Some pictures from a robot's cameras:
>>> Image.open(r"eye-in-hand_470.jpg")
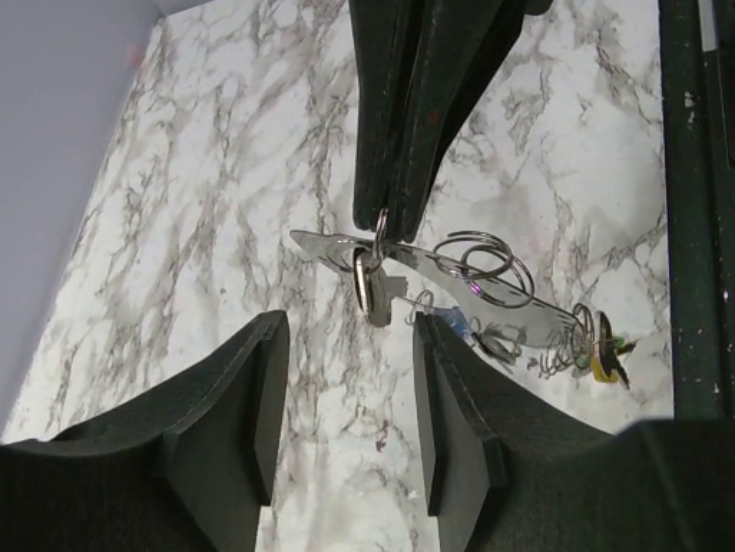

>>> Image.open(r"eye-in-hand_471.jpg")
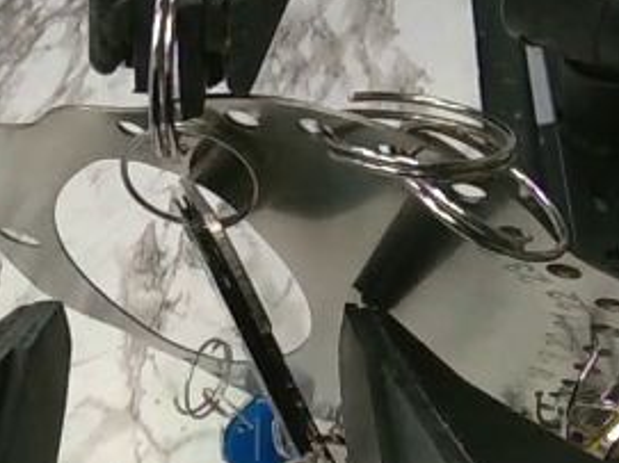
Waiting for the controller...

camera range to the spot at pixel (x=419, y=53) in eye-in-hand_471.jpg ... 59 cm.
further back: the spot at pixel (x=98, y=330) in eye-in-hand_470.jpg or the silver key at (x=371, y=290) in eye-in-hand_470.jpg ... The spot at pixel (x=98, y=330) in eye-in-hand_470.jpg.
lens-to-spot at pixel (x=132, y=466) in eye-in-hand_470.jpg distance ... 6 cm.
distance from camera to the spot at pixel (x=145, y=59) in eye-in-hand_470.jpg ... 85 cm.
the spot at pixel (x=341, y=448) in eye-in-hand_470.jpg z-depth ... 46 cm.
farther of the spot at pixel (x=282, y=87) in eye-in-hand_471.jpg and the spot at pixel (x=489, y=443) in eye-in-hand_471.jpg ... The spot at pixel (x=282, y=87) in eye-in-hand_471.jpg.
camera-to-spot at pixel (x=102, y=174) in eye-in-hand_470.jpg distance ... 78 cm.
